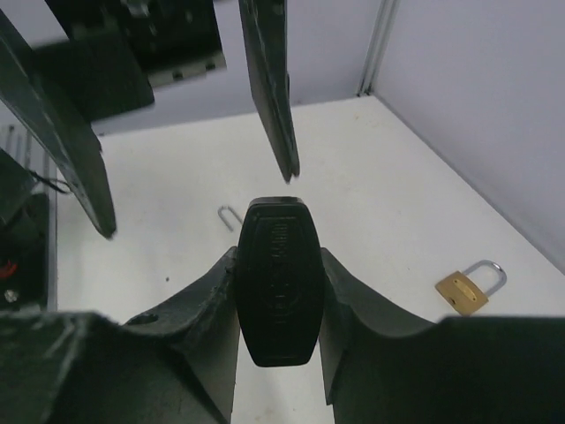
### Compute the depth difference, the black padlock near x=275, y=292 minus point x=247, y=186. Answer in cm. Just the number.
-48.1

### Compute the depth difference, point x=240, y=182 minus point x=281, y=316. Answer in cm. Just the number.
48.6

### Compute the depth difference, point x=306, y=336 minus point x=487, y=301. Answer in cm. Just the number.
-35.7

